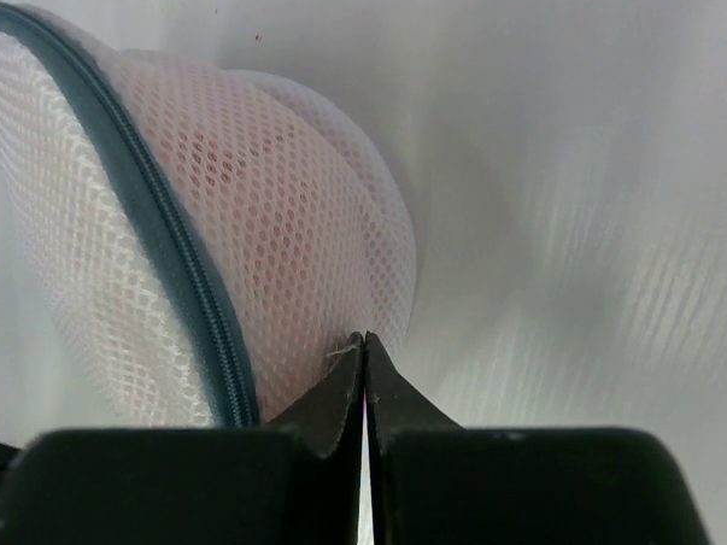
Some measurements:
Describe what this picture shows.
A dark two-fingered gripper is at a pale pinkish-white mesh item with a dark zipper, which lies on a plain light surface.

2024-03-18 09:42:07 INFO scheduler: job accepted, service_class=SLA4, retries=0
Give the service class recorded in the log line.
SLA4

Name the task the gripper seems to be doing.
Grasping or handling a zippered mesh item

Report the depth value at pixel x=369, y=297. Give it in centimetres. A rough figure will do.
~16 cm

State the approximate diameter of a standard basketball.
A standard basketball is about 24 centimetres in diameter.

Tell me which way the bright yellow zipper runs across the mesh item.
The zipper is dark grey-green, not yellow; it runs diagonally.

